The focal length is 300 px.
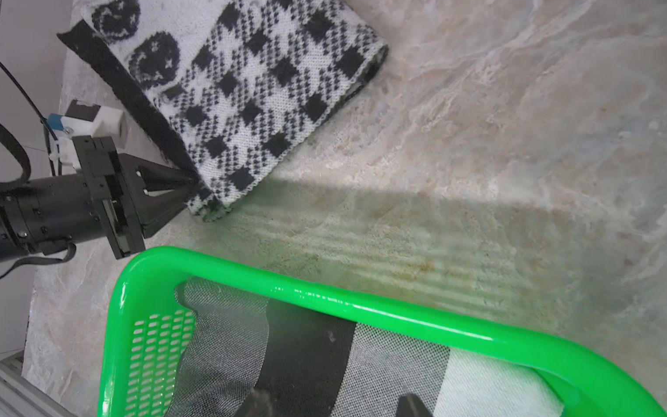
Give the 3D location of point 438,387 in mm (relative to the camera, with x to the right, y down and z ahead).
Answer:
(79, 127, 215)

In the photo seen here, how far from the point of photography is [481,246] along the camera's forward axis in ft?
0.789

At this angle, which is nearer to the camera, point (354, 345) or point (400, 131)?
point (354, 345)

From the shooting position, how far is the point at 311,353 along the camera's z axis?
0.827ft

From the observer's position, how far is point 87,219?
0.261 metres

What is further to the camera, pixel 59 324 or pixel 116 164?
pixel 59 324

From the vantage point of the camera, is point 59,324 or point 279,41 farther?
point 59,324

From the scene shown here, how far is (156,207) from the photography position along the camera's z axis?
283 millimetres

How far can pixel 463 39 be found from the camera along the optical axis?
0.863ft

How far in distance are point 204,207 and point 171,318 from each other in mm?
111

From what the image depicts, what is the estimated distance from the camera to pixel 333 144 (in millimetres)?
297

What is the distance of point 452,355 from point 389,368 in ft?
0.165

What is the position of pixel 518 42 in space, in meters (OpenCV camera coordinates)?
(0.150, -0.124, 0.247)

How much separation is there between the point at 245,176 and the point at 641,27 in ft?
1.103

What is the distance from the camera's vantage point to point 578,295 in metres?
0.214

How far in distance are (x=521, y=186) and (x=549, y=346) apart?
0.132 m

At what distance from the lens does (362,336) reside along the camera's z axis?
0.231m

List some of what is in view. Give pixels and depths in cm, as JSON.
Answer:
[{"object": "basket", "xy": [424, 320], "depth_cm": 16.1}, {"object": "smiley scarf", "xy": [260, 81], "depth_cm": 31.3}]
